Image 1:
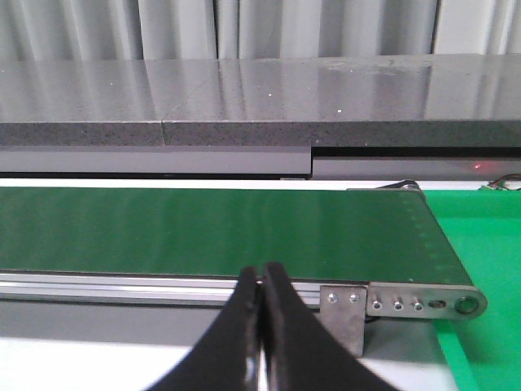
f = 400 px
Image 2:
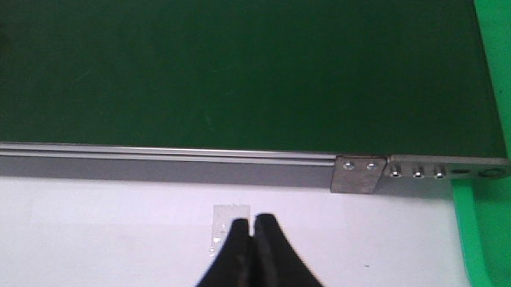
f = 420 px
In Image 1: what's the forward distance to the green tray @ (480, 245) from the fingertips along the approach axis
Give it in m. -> 0.292 metres
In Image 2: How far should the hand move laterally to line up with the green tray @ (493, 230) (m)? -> Right: 0.178 metres
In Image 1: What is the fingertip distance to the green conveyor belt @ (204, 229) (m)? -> 0.251 metres
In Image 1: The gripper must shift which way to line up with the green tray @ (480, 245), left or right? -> Right
